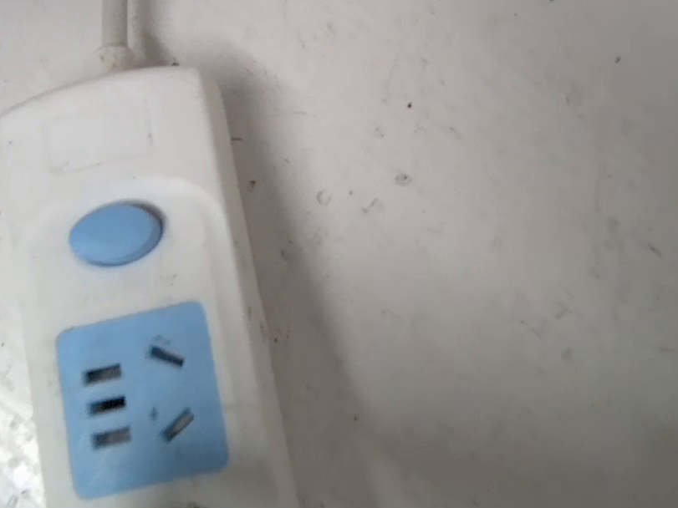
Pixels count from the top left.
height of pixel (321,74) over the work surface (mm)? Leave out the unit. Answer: 0
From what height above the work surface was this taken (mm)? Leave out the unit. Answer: 150
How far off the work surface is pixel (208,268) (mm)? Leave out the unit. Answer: 28
